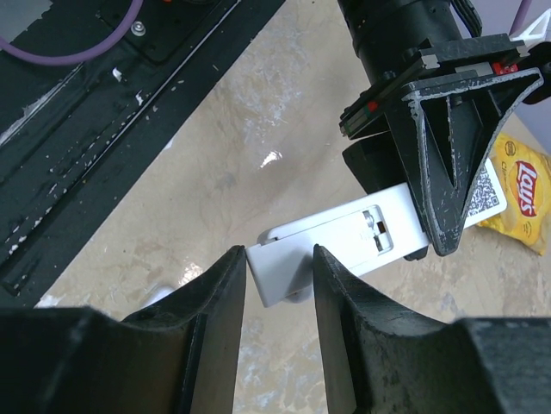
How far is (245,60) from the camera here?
0.380 metres

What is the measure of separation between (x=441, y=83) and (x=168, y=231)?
10.60 inches

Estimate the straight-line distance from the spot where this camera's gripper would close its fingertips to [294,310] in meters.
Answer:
0.253

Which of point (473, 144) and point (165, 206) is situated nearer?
point (473, 144)

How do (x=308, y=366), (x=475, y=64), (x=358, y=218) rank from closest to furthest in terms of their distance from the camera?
(x=358, y=218) → (x=475, y=64) → (x=308, y=366)

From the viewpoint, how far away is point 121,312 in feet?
1.032

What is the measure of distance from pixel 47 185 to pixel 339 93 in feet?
1.093

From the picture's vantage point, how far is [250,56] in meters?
0.383

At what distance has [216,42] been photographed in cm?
37.8

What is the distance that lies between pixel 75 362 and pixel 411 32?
21.2 centimetres

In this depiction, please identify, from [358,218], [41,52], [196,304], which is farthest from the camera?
[41,52]

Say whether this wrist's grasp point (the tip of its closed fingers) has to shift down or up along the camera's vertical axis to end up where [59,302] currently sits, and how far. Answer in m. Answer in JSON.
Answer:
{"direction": "down", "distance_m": 0.061}

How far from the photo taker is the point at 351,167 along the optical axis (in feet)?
0.716

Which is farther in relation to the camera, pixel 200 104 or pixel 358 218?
pixel 200 104

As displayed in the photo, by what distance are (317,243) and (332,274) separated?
4.8 cm

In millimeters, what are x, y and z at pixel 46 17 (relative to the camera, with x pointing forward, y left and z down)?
(298, 210, -173)

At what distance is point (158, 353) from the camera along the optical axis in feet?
0.158

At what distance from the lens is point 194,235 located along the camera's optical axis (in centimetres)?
34.5

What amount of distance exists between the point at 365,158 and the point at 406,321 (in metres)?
0.172

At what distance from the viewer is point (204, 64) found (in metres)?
0.375

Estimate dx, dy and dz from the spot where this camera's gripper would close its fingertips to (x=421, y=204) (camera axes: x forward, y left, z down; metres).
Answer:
(0.023, -0.072, -0.022)

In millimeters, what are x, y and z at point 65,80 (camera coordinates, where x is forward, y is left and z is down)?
(303, 196, -119)

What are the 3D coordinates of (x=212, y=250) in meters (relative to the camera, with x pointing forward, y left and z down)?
(0.352, 0.073, 0.040)

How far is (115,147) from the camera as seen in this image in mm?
329

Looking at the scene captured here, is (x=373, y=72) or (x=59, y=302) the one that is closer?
(x=373, y=72)

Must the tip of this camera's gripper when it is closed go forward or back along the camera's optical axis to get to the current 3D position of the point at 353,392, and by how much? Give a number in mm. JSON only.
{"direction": "back", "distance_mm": 81}

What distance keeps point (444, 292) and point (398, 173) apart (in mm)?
347
